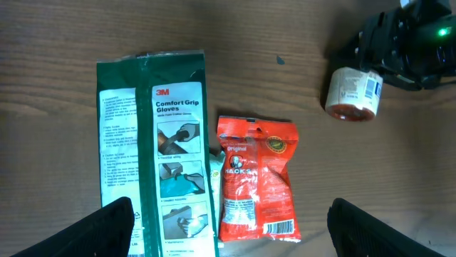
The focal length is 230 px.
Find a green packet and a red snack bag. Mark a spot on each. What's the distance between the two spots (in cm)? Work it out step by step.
Green packet: at (151, 84), depth ≈ 28.2 cm
Red snack bag: at (258, 142), depth ≈ 30.1 cm
Difference in the image plane ≈ 15.2 cm
Depth difference = 30.1 - 28.2 = 1.9 cm
Straight-line distance = sqrt(difference in the image plane^2 + depth difference^2) = sqrt(15.2^2 + 1.9^2) = 15.3 cm
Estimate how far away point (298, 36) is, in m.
0.361
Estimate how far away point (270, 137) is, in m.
0.309
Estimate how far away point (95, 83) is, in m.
0.295
